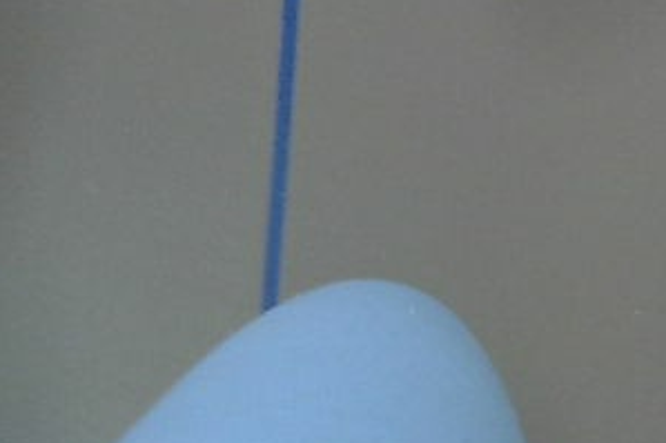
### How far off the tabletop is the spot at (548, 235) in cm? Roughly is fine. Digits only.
0

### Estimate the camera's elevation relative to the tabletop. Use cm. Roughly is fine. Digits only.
39

